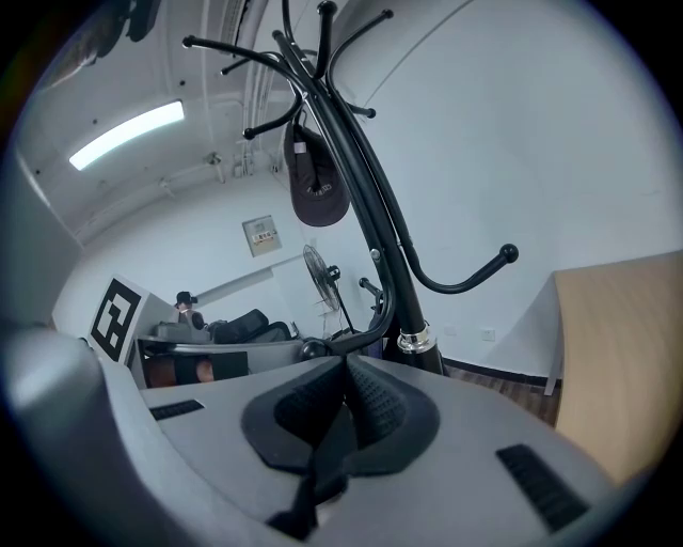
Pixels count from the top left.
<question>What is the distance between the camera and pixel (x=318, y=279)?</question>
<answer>2.26 meters.</answer>
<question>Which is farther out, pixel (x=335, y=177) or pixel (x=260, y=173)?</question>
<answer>Pixel (x=260, y=173).</answer>
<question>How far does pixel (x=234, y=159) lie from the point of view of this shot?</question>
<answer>2.08 meters.</answer>
